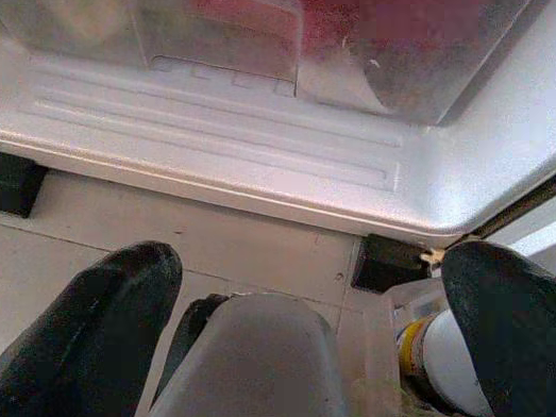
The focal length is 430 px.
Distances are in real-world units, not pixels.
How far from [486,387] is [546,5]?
12.93 inches

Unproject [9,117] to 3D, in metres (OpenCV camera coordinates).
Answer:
(-0.300, -0.101, 0.483)

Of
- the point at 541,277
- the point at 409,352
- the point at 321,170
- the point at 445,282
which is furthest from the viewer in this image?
the point at 321,170

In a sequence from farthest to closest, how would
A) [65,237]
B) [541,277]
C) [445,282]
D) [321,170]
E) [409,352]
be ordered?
[65,237]
[321,170]
[409,352]
[445,282]
[541,277]

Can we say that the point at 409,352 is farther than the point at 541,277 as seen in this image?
Yes

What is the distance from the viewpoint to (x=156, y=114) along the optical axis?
0.482 metres

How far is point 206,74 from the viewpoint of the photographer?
0.488 meters

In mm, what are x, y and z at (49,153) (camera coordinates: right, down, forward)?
(-257, -62, 486)

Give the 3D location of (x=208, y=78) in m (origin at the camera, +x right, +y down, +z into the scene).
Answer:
(-0.077, -0.146, 0.489)

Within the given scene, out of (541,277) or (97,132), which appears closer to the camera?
(541,277)

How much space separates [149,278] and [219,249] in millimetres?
444

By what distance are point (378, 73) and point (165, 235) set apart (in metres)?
0.307

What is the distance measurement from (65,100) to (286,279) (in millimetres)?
326

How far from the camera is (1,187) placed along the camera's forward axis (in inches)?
20.24

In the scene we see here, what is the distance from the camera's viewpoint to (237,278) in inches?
20.32

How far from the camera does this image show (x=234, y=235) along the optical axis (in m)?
0.530

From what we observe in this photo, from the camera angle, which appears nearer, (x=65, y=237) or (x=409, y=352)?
(x=409, y=352)

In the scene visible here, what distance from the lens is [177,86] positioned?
49.0cm

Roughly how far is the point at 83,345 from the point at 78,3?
0.457 meters

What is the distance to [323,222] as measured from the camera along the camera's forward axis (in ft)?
1.610

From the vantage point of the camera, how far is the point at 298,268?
1.706 feet

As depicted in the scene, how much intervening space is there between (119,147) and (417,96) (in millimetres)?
317

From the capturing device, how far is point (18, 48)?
504 millimetres
